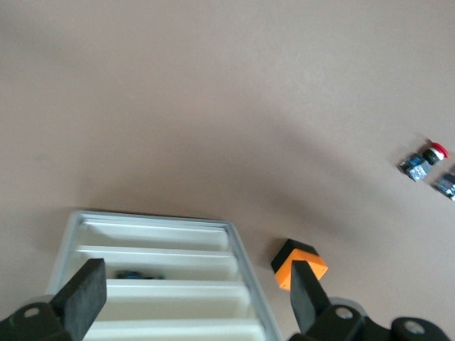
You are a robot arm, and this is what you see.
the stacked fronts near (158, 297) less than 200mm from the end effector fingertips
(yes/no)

No

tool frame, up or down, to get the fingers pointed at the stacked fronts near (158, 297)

Down

